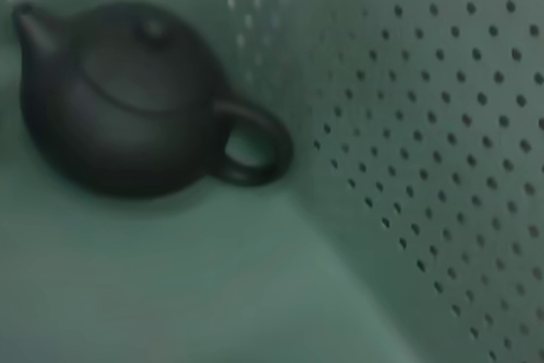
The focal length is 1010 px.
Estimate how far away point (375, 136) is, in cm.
36.4
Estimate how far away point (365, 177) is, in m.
0.38
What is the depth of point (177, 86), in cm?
36.6
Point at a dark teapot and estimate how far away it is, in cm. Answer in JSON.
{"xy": [131, 111], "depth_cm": 36.2}
